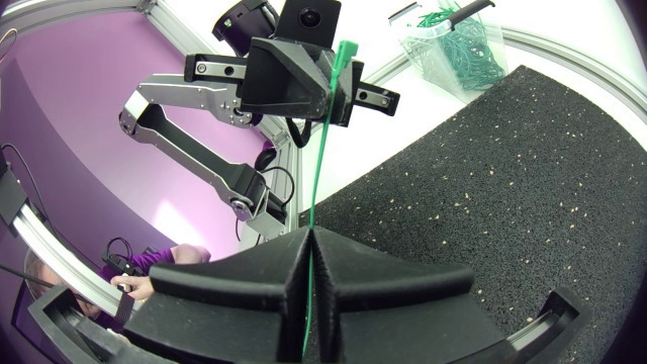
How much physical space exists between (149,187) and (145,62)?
132.5 centimetres

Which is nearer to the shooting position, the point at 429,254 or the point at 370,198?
the point at 429,254

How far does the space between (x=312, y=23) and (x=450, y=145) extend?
0.29 metres

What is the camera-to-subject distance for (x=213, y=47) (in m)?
0.59

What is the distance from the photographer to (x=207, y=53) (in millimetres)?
580

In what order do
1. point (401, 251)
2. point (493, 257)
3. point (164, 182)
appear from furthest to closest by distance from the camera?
point (164, 182) > point (401, 251) > point (493, 257)

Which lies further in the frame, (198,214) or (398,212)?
(198,214)

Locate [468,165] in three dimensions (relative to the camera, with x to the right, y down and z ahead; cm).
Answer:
(22.4, -0.8, 28.0)

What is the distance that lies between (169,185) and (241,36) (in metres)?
1.49

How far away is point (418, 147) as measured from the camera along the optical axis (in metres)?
0.38

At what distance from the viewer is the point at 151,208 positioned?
1.15 meters

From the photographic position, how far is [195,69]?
13.4cm

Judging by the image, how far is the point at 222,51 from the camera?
610mm

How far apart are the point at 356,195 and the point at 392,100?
0.842 ft

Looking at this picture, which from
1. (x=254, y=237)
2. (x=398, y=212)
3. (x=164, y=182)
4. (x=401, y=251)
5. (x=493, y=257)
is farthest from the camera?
(x=164, y=182)

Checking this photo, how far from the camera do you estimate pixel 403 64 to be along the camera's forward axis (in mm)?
633

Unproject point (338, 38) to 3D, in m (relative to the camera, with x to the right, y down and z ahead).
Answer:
(0.074, -0.403, 0.619)

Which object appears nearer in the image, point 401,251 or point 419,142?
point 401,251

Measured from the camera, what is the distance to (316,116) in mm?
92

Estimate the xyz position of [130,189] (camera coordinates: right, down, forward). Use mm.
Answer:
(-1118, 116, 1073)

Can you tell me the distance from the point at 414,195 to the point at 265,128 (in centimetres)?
54.7

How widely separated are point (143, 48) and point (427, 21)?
250.1 centimetres

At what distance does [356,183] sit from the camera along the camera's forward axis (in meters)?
0.43
